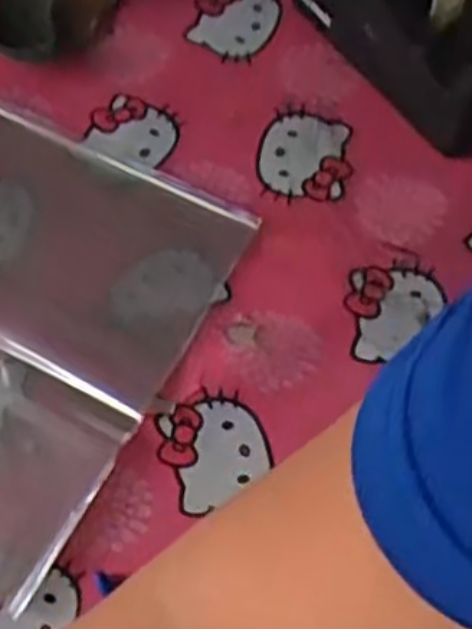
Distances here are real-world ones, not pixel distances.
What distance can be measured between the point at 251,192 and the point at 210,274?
0.08 meters

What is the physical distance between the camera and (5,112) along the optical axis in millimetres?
726

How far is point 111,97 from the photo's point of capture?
0.73m

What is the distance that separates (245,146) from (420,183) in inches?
5.46

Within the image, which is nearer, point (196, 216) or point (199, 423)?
point (199, 423)

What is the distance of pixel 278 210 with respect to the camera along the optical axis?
0.71m

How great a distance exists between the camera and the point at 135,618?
26.8 centimetres

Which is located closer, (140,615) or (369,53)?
(140,615)

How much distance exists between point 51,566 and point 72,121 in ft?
1.10

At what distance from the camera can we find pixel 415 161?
0.71m

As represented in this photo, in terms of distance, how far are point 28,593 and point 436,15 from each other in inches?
19.31

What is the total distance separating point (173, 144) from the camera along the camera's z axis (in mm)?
726

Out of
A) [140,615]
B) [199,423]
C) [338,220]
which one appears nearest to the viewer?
[140,615]

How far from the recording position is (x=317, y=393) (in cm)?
64.4

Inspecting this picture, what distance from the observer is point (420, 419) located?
22.2 cm

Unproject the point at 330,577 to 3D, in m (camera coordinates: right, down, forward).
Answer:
(0.024, 0.066, 0.233)

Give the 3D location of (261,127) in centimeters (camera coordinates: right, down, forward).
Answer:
(2.0, -14.9, 73.8)

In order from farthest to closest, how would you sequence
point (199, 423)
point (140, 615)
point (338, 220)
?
1. point (338, 220)
2. point (199, 423)
3. point (140, 615)

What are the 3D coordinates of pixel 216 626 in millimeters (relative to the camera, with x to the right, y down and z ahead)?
(-5, 86, 254)

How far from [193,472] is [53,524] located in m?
0.10

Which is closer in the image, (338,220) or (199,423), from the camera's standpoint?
(199,423)

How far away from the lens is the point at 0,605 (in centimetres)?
57.8

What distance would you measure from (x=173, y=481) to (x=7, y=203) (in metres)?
0.25
